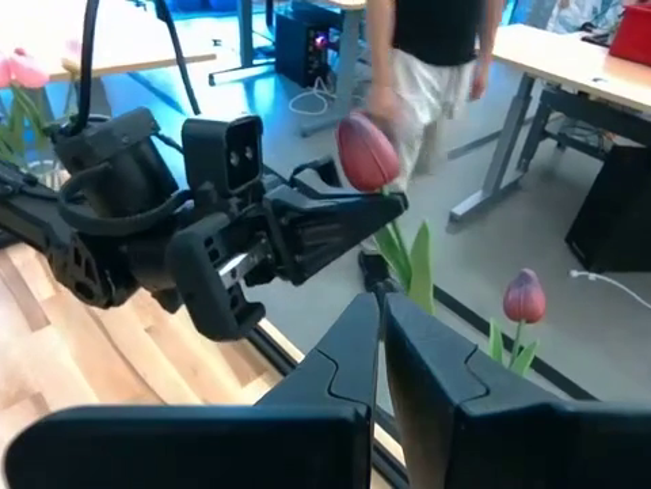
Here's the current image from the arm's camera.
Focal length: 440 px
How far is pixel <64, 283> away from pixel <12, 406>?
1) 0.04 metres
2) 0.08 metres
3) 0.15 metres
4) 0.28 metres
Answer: 4
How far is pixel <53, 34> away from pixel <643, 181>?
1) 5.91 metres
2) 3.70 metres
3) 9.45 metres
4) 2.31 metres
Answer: 4
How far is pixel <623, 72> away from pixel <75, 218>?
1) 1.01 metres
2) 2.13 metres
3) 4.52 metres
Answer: 2
